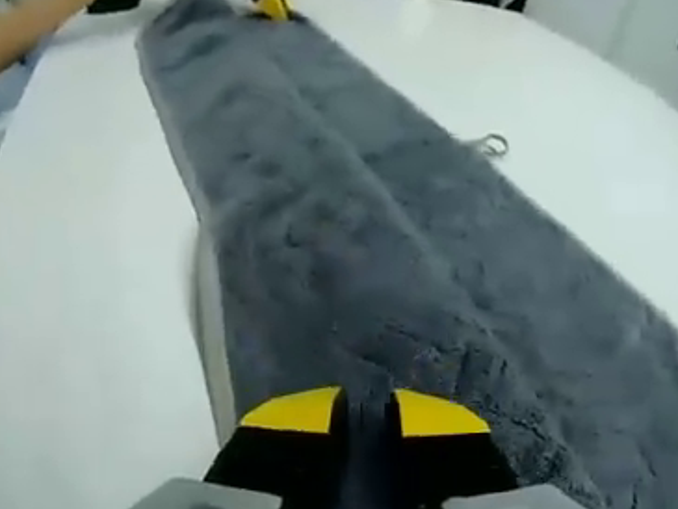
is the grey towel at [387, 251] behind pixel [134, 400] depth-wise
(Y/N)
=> Y
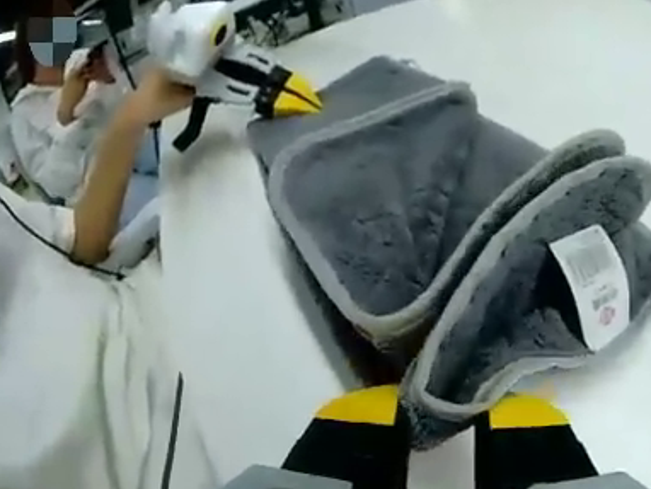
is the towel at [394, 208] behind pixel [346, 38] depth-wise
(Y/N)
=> N
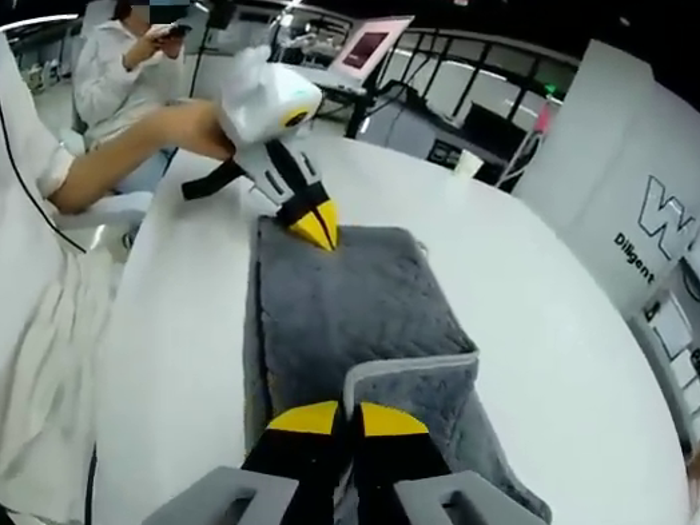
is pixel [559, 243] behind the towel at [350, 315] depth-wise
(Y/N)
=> Y
